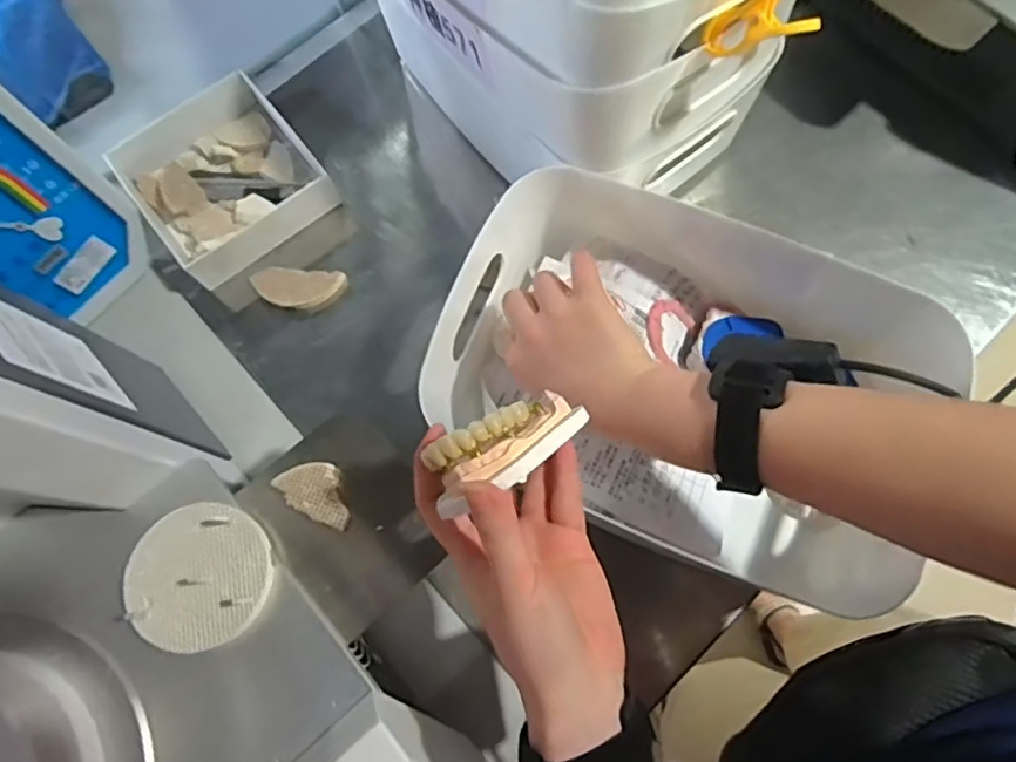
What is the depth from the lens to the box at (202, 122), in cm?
56.5
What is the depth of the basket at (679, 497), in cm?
45.8
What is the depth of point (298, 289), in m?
0.545
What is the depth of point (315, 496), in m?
0.389
